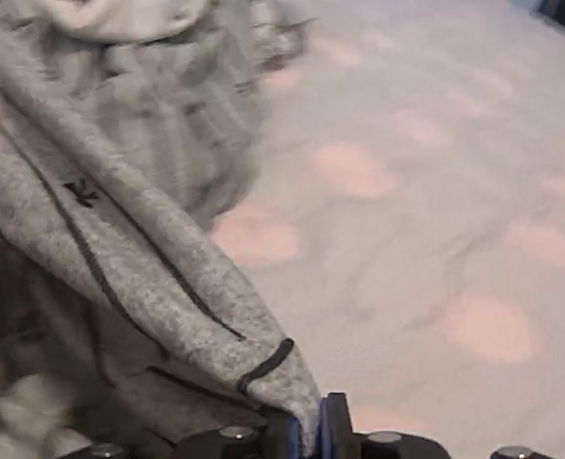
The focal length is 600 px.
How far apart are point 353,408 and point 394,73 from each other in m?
0.512

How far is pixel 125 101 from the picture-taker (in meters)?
0.347

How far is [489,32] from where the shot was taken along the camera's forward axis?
1055mm

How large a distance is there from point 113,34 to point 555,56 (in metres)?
1.002

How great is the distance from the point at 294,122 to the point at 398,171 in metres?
0.104

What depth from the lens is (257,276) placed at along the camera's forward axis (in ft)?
1.215

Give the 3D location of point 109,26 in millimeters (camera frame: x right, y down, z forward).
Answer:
(-127, -147, 404)

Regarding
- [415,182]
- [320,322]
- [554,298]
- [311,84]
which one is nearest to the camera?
[320,322]

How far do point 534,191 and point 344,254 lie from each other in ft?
0.913

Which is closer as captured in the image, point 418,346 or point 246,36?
point 418,346

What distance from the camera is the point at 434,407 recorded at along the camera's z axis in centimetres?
32.4

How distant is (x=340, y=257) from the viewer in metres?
0.405

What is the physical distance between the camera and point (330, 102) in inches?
23.35

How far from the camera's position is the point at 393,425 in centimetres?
30.7

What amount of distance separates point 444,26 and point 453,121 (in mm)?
416

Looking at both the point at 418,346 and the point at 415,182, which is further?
the point at 415,182

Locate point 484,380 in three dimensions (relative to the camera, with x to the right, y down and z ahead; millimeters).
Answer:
(127, 95, 351)

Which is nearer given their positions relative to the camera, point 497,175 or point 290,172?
point 290,172

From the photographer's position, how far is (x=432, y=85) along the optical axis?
28.50 inches

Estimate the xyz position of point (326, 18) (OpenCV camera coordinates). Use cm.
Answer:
(6.0, -30.3, 81.4)

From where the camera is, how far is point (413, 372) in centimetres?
34.2

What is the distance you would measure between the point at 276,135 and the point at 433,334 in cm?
22.8

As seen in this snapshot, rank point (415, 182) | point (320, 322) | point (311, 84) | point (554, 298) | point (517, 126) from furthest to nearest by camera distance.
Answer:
point (517, 126) → point (311, 84) → point (415, 182) → point (554, 298) → point (320, 322)
